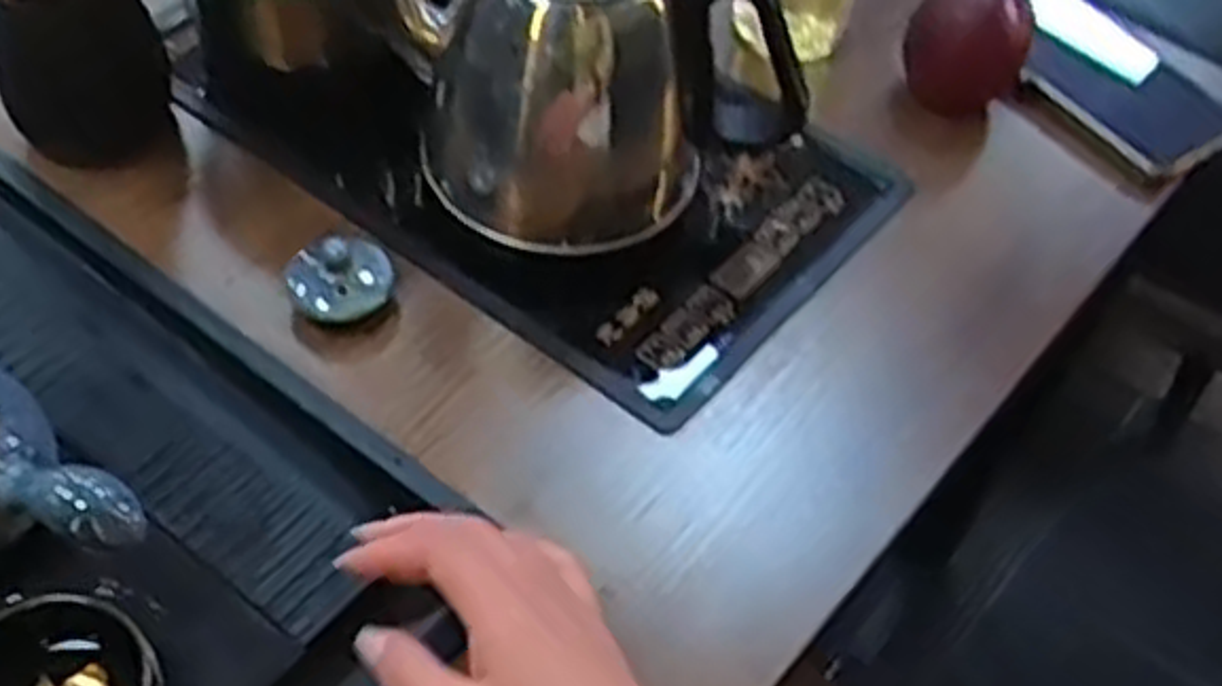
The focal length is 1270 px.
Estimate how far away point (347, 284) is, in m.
0.587
